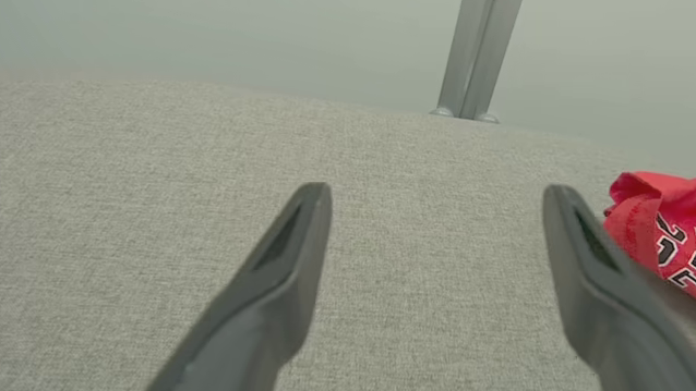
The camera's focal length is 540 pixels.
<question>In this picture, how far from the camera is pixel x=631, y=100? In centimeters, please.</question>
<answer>about 72.7 centimeters</answer>
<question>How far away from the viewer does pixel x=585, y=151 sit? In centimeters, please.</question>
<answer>about 41.0 centimeters</answer>
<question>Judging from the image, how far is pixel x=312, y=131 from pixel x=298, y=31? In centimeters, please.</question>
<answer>about 35.4 centimeters</answer>
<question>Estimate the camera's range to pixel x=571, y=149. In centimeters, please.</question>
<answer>about 40.9 centimeters</answer>
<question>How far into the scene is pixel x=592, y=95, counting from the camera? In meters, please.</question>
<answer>about 0.726 meters</answer>
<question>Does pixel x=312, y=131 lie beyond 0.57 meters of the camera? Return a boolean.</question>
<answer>false</answer>
